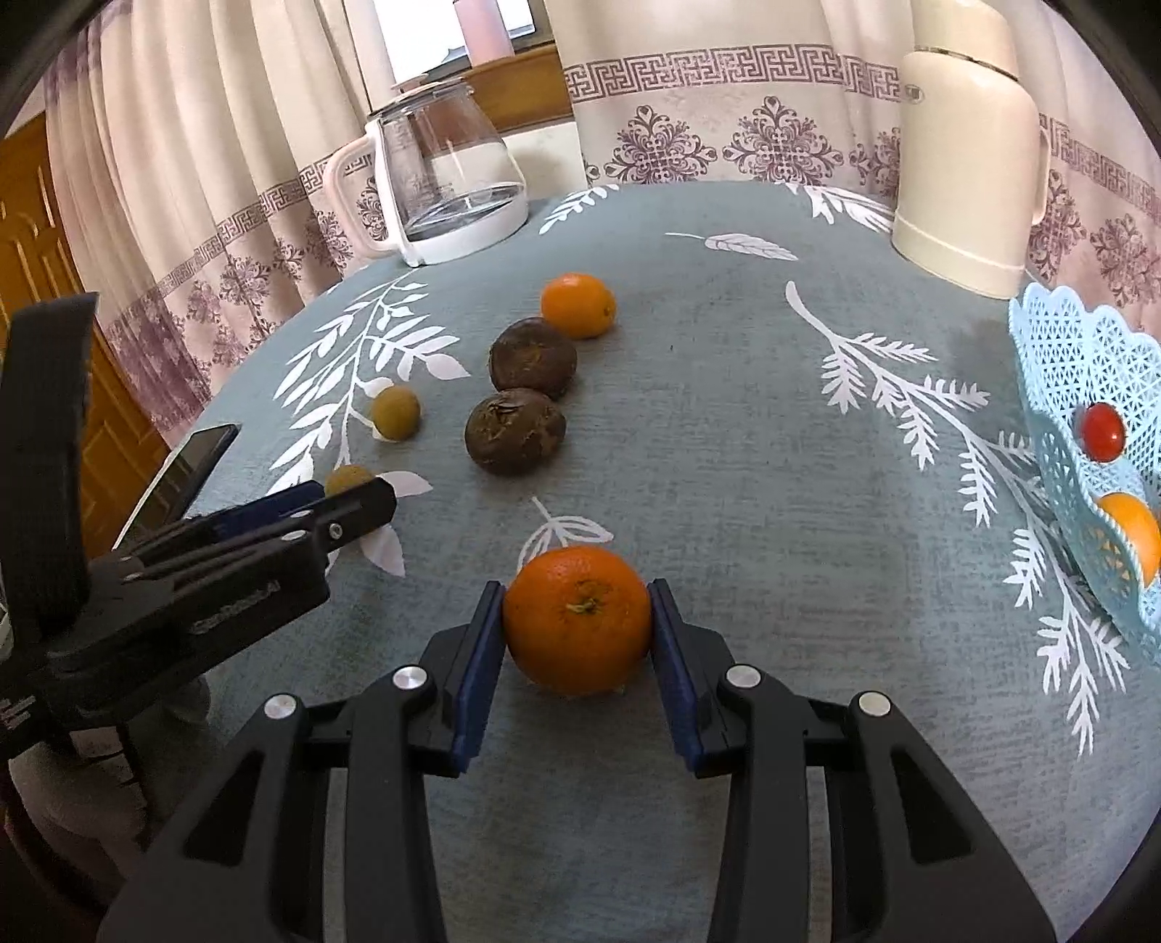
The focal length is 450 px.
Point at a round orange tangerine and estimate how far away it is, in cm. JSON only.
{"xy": [576, 619], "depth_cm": 9.7}
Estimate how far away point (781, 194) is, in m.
0.345
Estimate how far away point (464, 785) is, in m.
0.101
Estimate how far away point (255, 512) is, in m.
0.152
